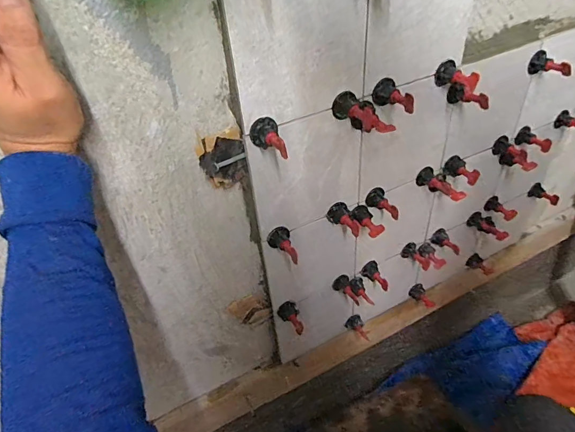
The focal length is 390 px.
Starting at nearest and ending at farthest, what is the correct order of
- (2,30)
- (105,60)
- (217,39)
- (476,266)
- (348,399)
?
(2,30) → (105,60) → (217,39) → (476,266) → (348,399)

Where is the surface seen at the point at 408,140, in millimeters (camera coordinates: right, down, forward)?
(163, -101, 529)

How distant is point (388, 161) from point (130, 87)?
0.335 meters

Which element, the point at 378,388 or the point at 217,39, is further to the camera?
the point at 378,388

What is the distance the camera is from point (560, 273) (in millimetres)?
1166

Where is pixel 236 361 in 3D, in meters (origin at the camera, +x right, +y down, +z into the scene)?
(-0.087, 0.247, 0.642)

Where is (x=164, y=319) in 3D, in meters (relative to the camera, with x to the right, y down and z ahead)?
(-0.167, 0.141, 0.513)

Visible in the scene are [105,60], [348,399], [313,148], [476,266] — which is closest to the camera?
[105,60]

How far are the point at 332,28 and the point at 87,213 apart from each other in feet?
0.934

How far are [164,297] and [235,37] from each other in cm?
32.1

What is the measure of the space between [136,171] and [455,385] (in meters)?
0.951

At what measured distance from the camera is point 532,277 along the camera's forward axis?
1.143 meters

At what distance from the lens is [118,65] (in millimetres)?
333

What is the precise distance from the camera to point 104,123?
1.152ft

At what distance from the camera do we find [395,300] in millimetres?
770

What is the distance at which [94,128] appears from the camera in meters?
0.349

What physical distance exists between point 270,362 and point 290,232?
0.294 m

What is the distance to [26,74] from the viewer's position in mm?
240

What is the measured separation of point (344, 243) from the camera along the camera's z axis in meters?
0.579

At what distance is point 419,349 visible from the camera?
0.980m

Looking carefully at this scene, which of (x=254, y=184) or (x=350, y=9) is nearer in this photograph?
(x=350, y=9)

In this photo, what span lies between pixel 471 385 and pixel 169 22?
1.056 metres
